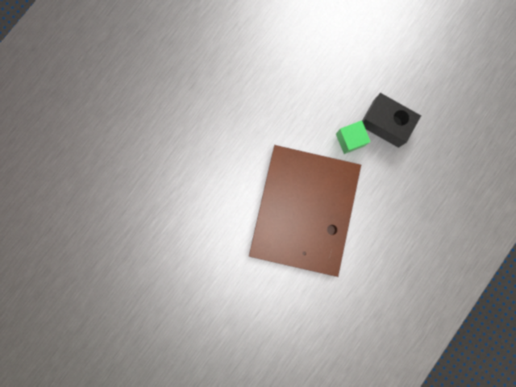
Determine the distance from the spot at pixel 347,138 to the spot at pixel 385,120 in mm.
59
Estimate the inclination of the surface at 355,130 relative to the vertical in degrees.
90
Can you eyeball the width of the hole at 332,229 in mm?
15
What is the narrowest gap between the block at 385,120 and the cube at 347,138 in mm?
4
